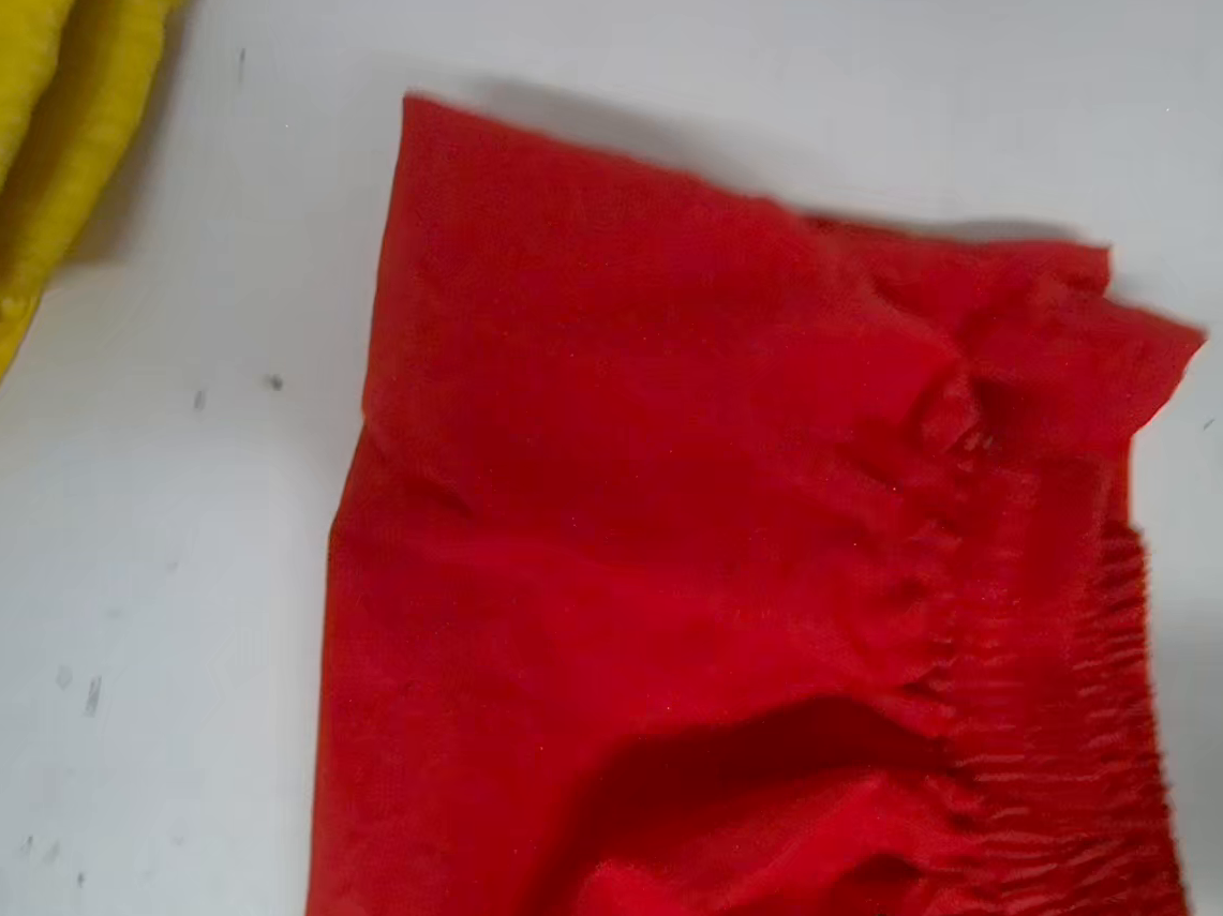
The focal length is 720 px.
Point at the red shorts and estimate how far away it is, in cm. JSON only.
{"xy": [733, 636], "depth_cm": 23.2}
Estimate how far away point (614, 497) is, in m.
0.213
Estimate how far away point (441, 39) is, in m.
0.272
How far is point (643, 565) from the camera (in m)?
0.217
